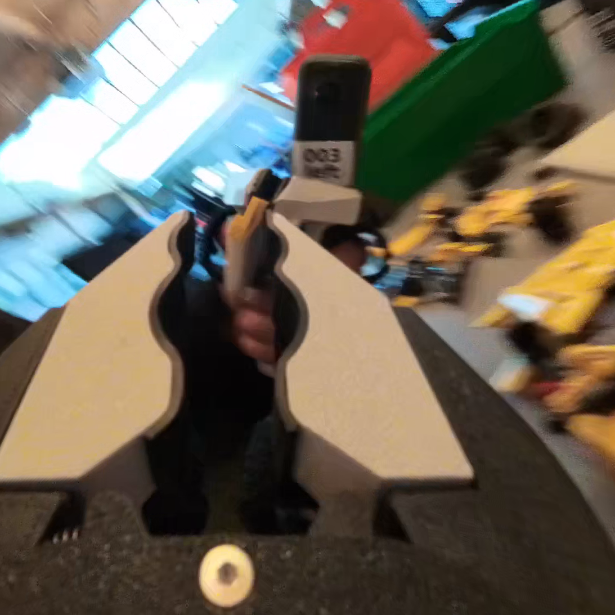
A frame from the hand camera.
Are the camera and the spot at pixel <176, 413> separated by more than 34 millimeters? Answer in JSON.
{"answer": true}

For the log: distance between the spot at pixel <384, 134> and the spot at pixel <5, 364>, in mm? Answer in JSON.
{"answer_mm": 541}

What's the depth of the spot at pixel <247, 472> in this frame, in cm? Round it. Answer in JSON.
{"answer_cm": 29}

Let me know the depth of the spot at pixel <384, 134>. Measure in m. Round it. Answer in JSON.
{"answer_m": 0.55}

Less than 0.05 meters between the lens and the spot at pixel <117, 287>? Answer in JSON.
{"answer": false}

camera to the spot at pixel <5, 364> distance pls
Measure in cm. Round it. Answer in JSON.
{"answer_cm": 7}

